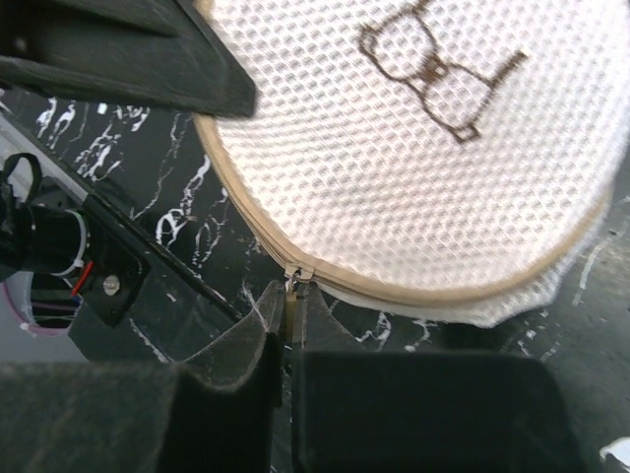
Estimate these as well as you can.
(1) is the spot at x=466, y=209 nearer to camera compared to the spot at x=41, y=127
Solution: Yes
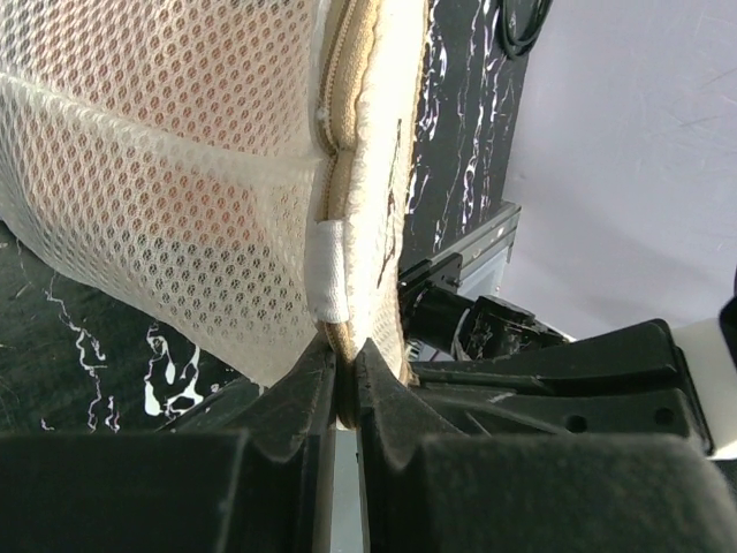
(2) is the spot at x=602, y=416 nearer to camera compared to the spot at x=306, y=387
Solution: No
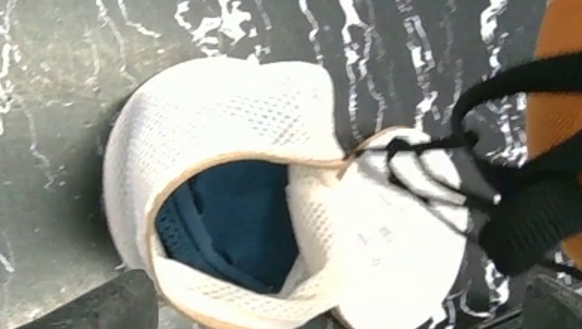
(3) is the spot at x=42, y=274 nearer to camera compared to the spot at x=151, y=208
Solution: No
